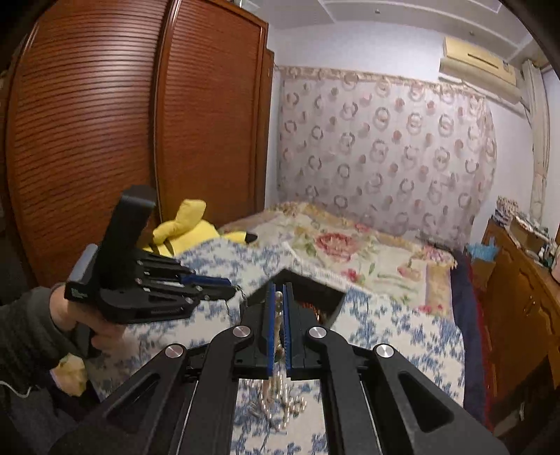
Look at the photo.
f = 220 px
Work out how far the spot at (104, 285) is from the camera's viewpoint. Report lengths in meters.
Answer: Roughly 0.129 meters from the viewpoint.
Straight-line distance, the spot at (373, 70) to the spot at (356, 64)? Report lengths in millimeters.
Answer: I'd say 186 millimeters.
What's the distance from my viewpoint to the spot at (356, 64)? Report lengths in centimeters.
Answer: I'd say 151.8 centimeters.
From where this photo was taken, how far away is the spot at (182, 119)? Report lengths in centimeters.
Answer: That's 83.3 centimeters.
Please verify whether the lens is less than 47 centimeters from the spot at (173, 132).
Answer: nope
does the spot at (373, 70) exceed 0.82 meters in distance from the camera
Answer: yep
